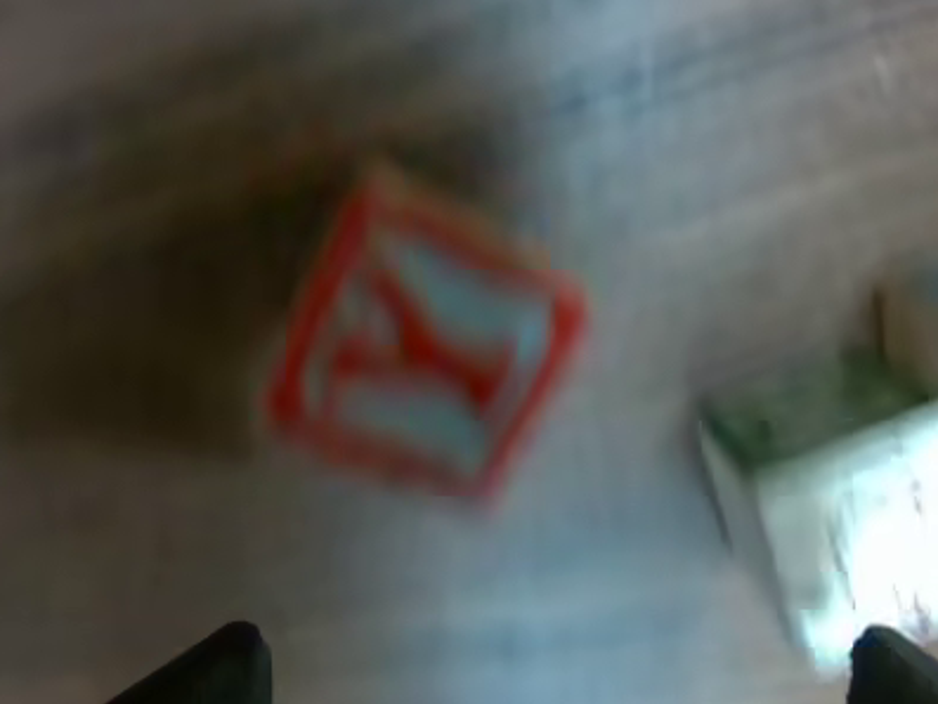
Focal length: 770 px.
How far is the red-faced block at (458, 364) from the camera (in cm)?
8.7
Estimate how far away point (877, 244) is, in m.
0.120
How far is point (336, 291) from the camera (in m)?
0.083
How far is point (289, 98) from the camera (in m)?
0.103
